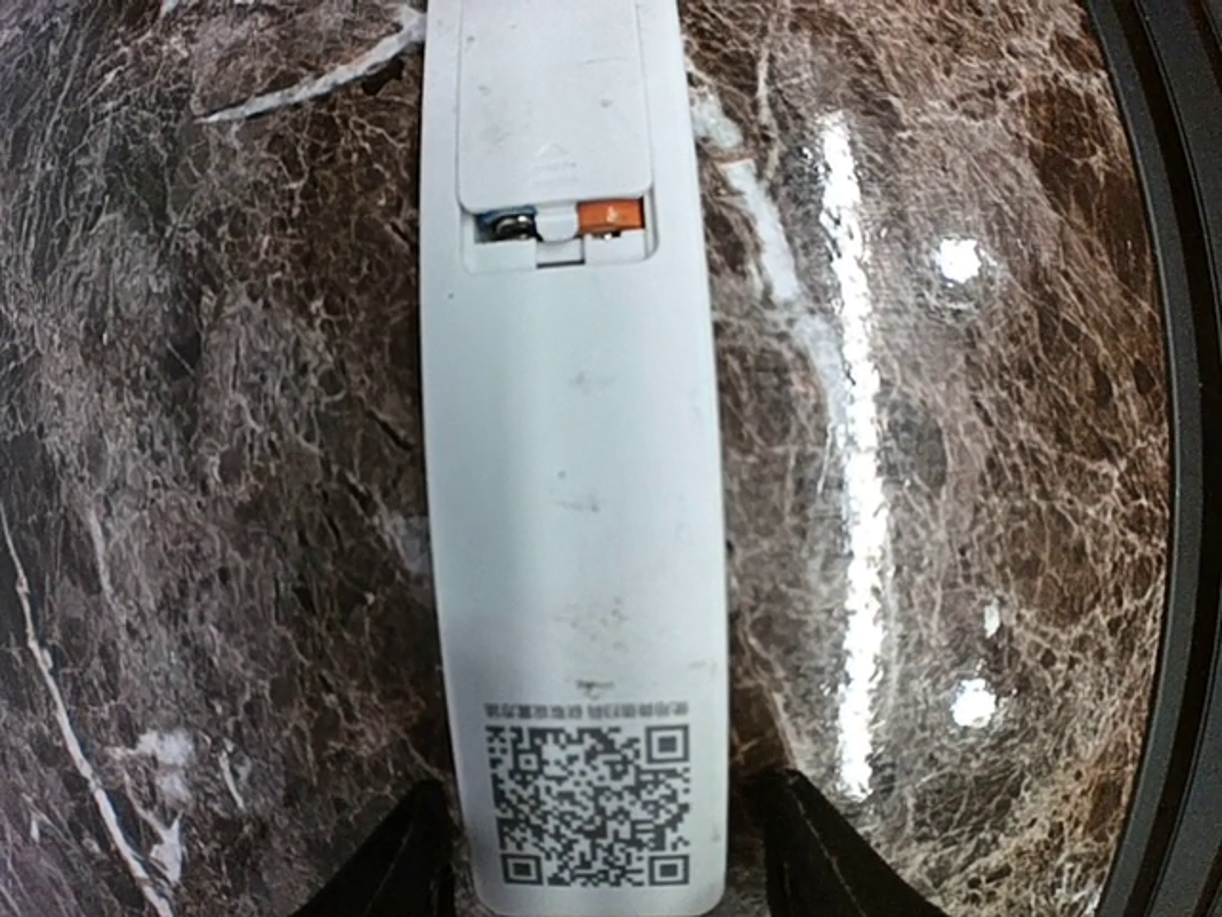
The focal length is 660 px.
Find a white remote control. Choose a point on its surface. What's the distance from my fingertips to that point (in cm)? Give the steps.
Where the fingertips would meet: at (611, 808), depth ≈ 9.2 cm
White remote control: at (575, 438), depth ≈ 7.5 cm
Forward = object depth - fingertip depth = 7.5 - 9.2 = -1.7 cm
Right of the fingertips ≈ -0.5 cm
Down from the fingertips ≈ -5.7 cm
Total distance = √(forward² + right² + down²) = √((-1.7)² + (-0.5)² + (-5.7)²) = 6.0 cm
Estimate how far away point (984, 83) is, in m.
0.090
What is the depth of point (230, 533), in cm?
10.1
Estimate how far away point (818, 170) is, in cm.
9.3
